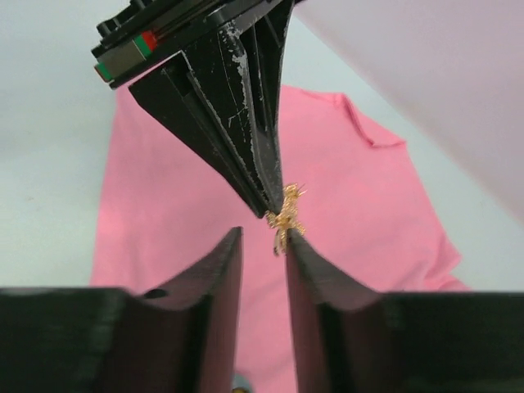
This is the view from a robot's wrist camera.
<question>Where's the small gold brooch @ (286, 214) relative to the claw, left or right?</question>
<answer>The small gold brooch @ (286, 214)? right.</answer>
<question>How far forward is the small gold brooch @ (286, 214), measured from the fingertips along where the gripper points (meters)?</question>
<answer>Close to 0.016 m.</answer>
